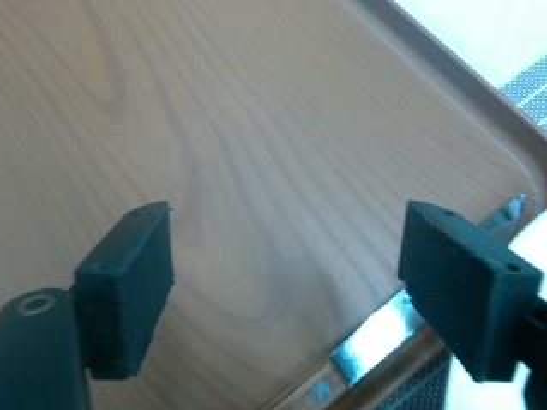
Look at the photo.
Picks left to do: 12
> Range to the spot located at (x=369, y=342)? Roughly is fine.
0.15 meters
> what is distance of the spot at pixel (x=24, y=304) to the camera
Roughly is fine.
0.06 meters
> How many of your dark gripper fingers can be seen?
Two fingers
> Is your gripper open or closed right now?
My gripper is open.
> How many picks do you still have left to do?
I have 12 picks left to do.
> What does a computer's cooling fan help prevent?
It helps prevent the computer's parts from overheating.
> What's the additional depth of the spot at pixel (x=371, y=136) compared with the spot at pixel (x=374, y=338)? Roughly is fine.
0.03 meters
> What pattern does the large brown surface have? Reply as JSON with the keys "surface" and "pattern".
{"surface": "large brown surface", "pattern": "wood grain"}
